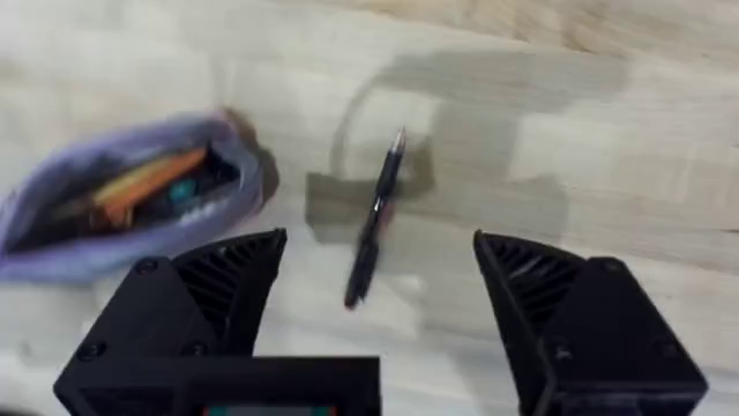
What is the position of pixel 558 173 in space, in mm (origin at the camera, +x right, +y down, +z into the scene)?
(135, -20, 310)

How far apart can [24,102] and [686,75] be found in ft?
1.587

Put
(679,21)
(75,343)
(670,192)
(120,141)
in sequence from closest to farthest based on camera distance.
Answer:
1. (120,141)
2. (679,21)
3. (670,192)
4. (75,343)

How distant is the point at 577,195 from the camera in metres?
0.312

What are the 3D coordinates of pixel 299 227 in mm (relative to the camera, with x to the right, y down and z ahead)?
(-59, 20, 332)

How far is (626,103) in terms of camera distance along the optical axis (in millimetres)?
296

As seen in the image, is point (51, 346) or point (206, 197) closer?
point (206, 197)

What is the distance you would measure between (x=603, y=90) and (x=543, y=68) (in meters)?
0.045

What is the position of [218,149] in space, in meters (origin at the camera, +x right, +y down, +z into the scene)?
(-0.105, -0.035, 0.285)

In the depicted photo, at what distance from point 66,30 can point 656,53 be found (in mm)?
420

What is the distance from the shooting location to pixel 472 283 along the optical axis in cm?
33.3

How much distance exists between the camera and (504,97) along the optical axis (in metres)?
0.301

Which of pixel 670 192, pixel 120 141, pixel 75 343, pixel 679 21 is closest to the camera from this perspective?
pixel 120 141

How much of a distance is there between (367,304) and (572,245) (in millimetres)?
165

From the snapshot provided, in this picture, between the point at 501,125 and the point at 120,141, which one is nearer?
the point at 120,141

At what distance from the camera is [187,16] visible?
30.2cm

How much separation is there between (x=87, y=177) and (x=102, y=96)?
7.8 centimetres

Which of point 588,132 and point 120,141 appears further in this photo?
point 588,132

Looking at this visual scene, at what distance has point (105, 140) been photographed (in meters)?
0.257

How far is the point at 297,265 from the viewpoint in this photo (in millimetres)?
339

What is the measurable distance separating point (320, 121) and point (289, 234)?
91mm

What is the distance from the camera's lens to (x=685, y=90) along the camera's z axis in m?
0.292

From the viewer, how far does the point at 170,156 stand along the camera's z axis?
0.292m
